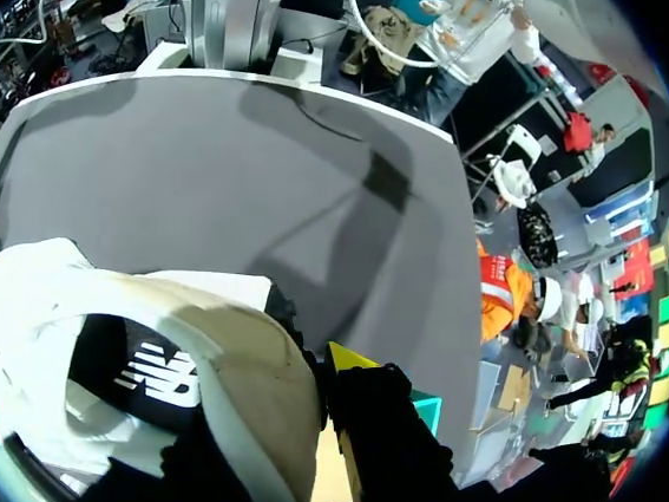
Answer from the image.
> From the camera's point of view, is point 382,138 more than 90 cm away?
No
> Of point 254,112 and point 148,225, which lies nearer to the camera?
Point 148,225
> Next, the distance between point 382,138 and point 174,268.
~52 cm
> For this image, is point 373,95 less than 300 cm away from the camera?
Yes
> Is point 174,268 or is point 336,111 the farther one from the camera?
Point 336,111
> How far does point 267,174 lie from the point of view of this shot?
~42 cm
